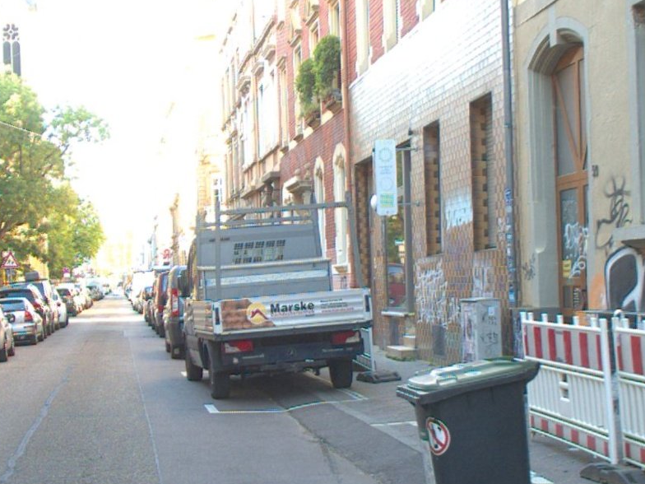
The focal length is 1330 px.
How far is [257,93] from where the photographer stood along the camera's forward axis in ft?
154

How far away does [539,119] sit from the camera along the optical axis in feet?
53.4

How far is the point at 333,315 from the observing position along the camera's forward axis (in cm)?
1721

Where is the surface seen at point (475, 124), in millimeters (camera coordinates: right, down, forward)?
(2165, -1573, 18943)

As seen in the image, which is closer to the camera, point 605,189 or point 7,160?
point 605,189

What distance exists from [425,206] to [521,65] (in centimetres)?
549

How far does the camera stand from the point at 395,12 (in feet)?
81.4

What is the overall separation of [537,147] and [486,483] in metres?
9.48

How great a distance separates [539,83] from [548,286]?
235 centimetres

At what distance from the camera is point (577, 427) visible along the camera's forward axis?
1042 cm

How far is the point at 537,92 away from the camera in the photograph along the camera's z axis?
1625 cm

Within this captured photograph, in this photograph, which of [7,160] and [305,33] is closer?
[305,33]

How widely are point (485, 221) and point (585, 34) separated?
495cm

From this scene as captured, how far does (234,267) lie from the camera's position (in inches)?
747

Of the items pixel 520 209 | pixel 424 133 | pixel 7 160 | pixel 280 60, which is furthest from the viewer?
pixel 7 160

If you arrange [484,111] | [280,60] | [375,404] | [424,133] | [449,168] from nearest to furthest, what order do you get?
[375,404] < [484,111] < [449,168] < [424,133] < [280,60]

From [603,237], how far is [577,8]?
2.42 m

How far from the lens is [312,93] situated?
33305 millimetres

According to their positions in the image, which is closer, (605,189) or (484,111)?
(605,189)

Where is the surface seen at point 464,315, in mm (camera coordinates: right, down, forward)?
(1889, 939, 17727)

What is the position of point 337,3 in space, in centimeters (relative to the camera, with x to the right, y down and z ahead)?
(34, -519, 3059)

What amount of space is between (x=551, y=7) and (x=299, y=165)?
2193cm

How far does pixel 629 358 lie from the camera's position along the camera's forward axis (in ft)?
30.8
